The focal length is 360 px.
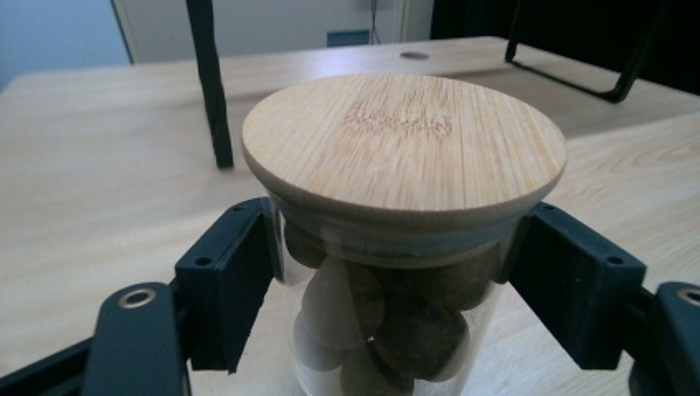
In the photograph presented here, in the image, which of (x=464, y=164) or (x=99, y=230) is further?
(x=99, y=230)

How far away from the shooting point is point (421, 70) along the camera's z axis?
543 mm

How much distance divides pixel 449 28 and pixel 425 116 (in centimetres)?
171.5

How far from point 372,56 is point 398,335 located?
0.584 metres

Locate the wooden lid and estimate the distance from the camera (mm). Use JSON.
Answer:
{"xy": [405, 144], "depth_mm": 70}

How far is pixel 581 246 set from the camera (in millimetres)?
75

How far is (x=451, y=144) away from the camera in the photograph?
71 millimetres

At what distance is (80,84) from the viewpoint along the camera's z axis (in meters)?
0.439

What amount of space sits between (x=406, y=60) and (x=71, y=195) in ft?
1.639

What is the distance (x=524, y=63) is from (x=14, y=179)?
2.199 ft

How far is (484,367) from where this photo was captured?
15.3 centimetres

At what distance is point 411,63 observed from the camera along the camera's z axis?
0.570 metres

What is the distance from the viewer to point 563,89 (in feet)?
1.605

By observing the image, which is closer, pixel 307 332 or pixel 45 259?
pixel 307 332

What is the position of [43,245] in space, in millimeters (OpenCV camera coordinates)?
(-176, 27, 205)

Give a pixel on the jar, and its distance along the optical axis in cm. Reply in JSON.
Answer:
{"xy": [388, 322], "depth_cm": 7.4}

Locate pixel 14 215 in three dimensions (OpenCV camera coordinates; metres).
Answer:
(-0.213, 0.011, 0.226)

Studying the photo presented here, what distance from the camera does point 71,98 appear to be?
401 mm

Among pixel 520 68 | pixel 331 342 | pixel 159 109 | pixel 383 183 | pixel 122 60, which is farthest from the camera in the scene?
pixel 122 60
